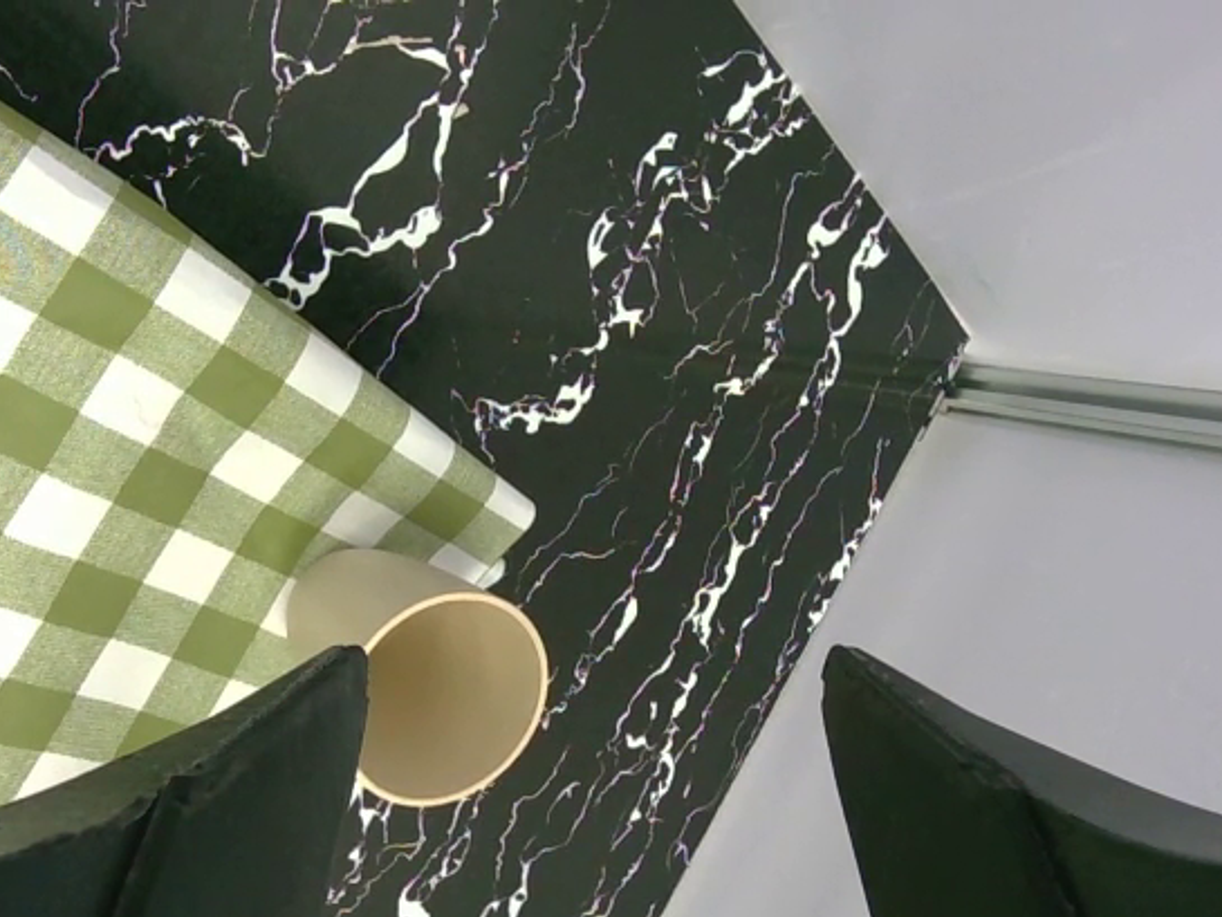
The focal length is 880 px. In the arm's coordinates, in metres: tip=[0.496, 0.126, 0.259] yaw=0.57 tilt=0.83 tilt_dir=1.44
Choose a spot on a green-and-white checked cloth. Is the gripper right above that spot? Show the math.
Green-and-white checked cloth: at (122, 447)
Where the gripper would land: (242, 466)
Error right in the image ≈ -0.040 m
Error up in the image ≈ 0.011 m
Image right, in the arm's axes = (cos(yaw), sin(yaw)) = (cos(0.57), sin(0.57)) = (0.842, 0.540)
Image up, in the arm's axes = (-sin(yaw), cos(yaw)) = (-0.540, 0.842)
Move = error right * image right + error up * image up = -0.040 * (0.842, 0.540) + 0.011 * (-0.540, 0.842) = (-0.040, -0.012) m
Goal = tip + move = (0.496, 0.126) + (-0.040, -0.012) = (0.456, 0.114) m
Length of the move = sqrt((-0.040)^2 + (-0.012)^2) = 0.042 m
Lined up (within 0.02 m)? 0.042 >= 0.02, so no
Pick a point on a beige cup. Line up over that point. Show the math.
Beige cup: at (454, 655)
Where the gripper would land: (242, 466)
Error right in the image ≈ 0.059 m
Error up in the image ≈ -0.076 m
Image right, in the arm's axes = (cos(yaw), sin(yaw)) = (cos(0.57), sin(0.57)) = (0.842, 0.540)
Image up, in the arm's axes = (-sin(yaw), cos(yaw)) = (-0.540, 0.842)
Move = error right * image right + error up * image up = 0.059 * (0.842, 0.540) + (-0.076) * (-0.540, 0.842) = (0.091, -0.032) m
Goal = tip + move = (0.496, 0.126) + (0.091, -0.032) = (0.587, 0.094) m
Length of the move = sqrt(0.091^2 + (-0.032)^2) = 0.096 m
Lined up before the move (within 0.02 m)? 0.096 >= 0.02, so no
